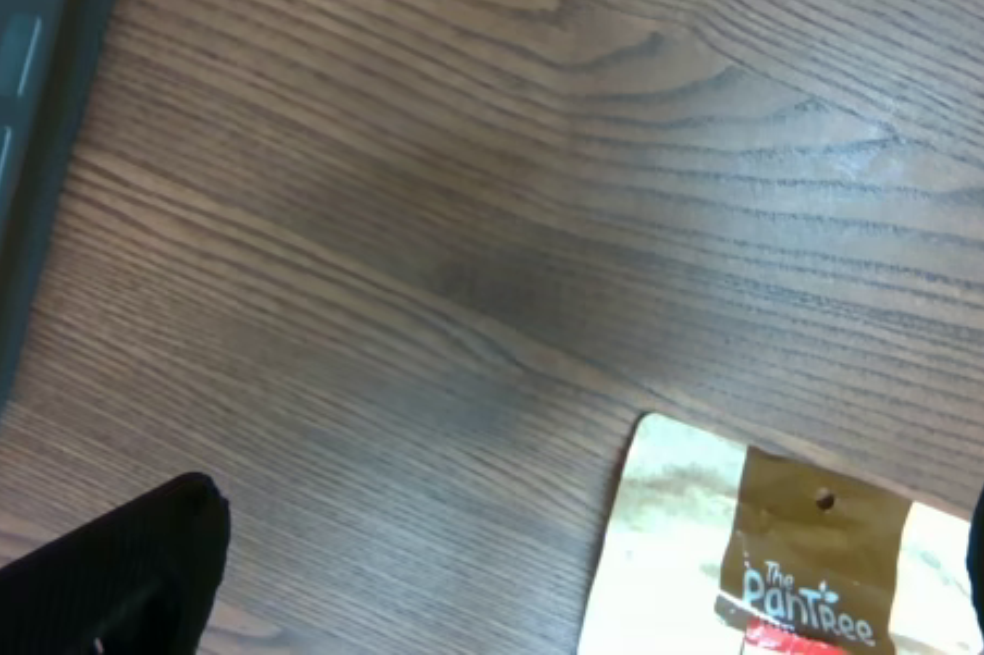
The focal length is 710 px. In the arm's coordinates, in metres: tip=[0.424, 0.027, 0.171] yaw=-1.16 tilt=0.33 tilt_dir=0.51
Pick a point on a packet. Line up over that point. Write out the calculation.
Packet: pixel (771, 558)
Going straight down, the gripper lands at: (602, 296)
Gap right in the image: about 0.069 m
Gap up in the image: about -0.105 m
Image right, in the arm's axes = (cos(yaw), sin(yaw)) = (cos(-1.16), sin(-1.16)) = (0.399, -0.917)
Image up, in the arm's axes = (-sin(yaw), cos(yaw)) = (0.917, 0.399)
Move = gap right * image right + gap up * image up = 0.069 * (0.399, -0.917) + (-0.105) * (0.917, 0.399) = (-0.069, -0.105) m
New position = tip + move = (0.424, 0.027) + (-0.069, -0.105) = (0.355, -0.078) m
Length of the move = sqrt((-0.069)^2 + (-0.105)^2) = 0.126 m
Lined up to begin with (within 0.02 m)? 0.126 >= 0.02, so no
